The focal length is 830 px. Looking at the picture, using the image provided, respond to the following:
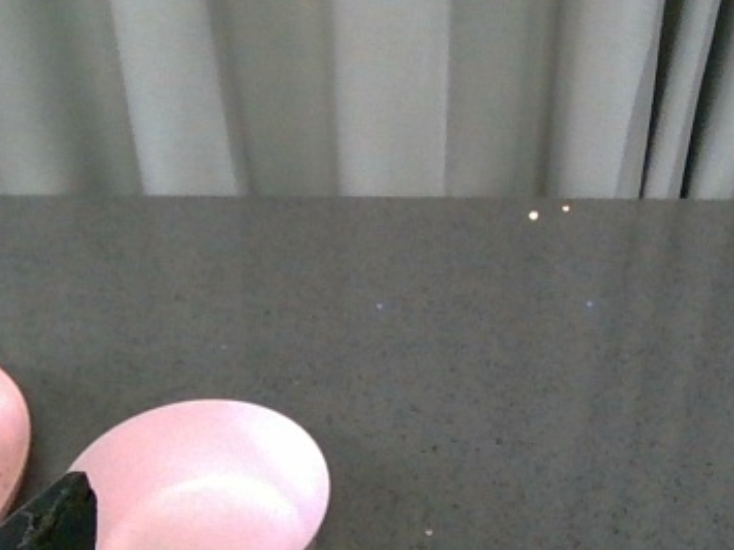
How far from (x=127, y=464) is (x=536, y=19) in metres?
0.464

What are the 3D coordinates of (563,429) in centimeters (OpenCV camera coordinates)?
(11.2, 8.8, 46.7)

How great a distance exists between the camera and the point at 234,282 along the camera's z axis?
615 mm

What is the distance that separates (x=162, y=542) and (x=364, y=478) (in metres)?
0.109

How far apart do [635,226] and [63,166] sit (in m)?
0.508

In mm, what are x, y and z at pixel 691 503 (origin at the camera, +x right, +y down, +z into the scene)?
(167, 118, 417)

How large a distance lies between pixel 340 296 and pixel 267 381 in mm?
109

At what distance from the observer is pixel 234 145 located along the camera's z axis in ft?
2.387

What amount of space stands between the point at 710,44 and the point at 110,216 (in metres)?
0.506

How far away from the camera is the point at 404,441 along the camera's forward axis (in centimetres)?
45.9

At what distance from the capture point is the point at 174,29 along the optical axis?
66.6 centimetres

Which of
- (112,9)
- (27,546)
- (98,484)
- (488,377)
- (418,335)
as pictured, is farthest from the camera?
(112,9)

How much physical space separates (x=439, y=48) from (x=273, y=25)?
0.452ft

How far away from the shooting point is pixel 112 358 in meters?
0.532

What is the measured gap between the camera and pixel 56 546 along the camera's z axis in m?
0.086

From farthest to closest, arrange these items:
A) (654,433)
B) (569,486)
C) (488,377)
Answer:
(488,377) > (654,433) > (569,486)

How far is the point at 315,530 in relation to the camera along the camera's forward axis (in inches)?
13.83

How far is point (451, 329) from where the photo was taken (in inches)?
21.90

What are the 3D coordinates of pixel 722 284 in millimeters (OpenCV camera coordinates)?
(263, 7, 606)

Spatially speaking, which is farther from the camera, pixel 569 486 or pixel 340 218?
pixel 340 218

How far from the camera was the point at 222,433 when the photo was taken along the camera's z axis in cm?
42.4

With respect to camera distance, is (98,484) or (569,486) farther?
(569,486)
